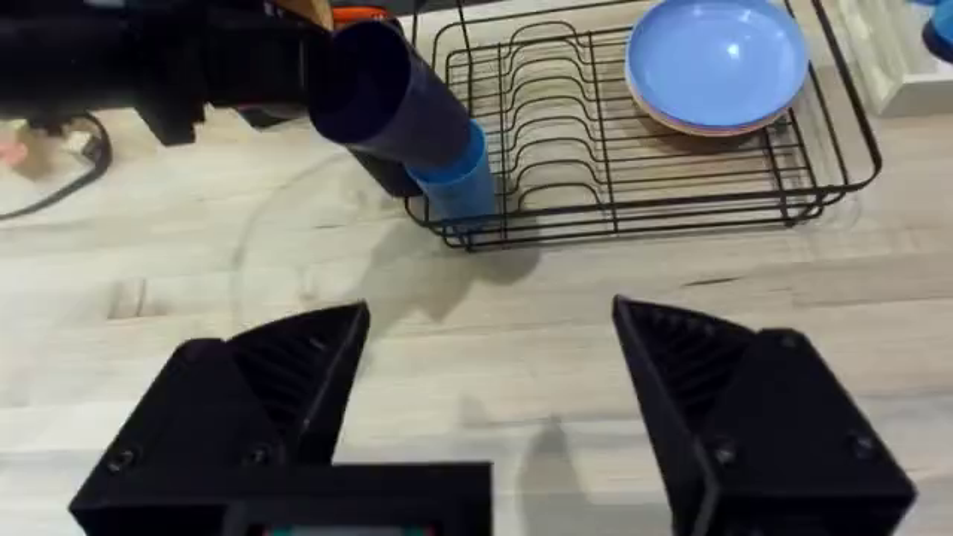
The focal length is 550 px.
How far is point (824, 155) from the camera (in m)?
0.548
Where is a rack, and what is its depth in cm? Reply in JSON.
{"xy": [603, 177], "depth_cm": 57.8}
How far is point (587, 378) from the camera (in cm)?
49.8
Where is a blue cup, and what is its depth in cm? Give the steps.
Position in the image: (457, 183)
Opposite edges: (430, 202), (487, 163)
Span in pixels = sqrt((487 - 430)^2 + (202 - 163)^2) = 69 px
Real span: about 6.3 cm
Distance = focal length * real span / span in pixels = 550 * 6.3 / 69 = 50.2 cm
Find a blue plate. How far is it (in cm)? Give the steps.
Position in the image: (716, 51)
Opposite edges: (626, 64), (807, 64)
Span in pixels = 807 - 626 = 181 px
Real span: about 17.3 cm
Distance = focal length * real span / span in pixels = 550 * 17.3 / 181 = 52.6 cm
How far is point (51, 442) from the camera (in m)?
0.556
